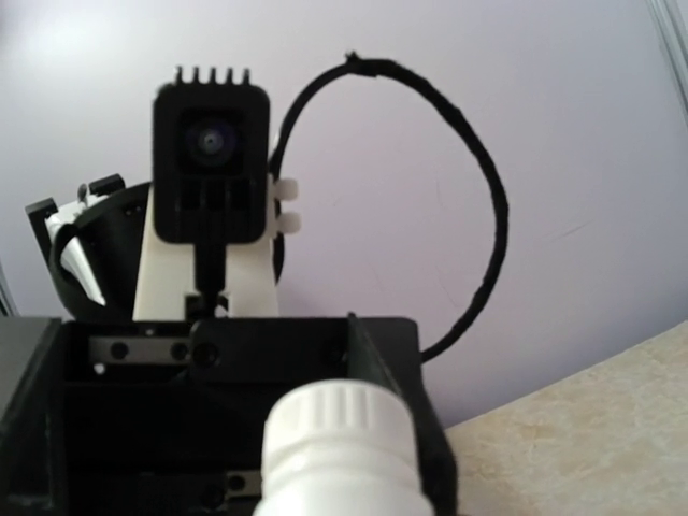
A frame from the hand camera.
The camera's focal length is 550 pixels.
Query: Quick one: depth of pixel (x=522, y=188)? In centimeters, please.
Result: 72.1 cm.
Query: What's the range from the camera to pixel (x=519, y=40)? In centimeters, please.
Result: 69.1 cm.
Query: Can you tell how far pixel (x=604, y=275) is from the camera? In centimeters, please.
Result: 74.6 cm.
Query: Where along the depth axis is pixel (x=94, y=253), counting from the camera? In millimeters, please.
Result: 239 mm.
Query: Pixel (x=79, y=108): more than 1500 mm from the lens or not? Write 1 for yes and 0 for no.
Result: 0
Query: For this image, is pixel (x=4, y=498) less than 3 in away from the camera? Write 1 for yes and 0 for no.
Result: 0
